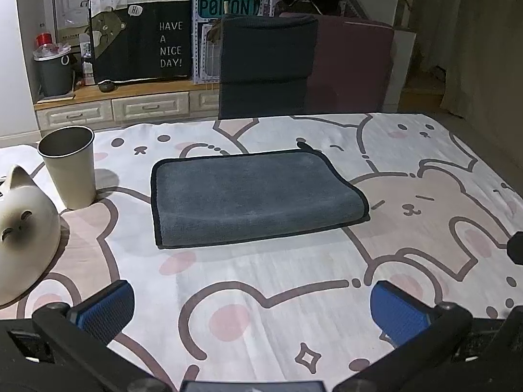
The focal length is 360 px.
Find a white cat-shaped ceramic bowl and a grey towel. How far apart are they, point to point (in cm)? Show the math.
White cat-shaped ceramic bowl: pixel (1, 234), depth ≈ 32.6 cm
Grey towel: pixel (253, 198), depth ≈ 52.3 cm
Gap across the image ≈ 28.2 cm
Depth gap = 52.3 - 32.6 = 19.7 cm
Straight-line distance = √(gap across the image² + depth gap²) = √(28.2² + 19.7²) = 34.4 cm
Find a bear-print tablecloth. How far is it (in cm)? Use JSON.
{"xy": [422, 196], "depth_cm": 57.4}
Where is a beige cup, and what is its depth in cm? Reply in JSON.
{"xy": [68, 167], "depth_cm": 43.4}
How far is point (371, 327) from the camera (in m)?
0.377
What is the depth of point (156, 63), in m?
2.039
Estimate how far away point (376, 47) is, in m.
2.003
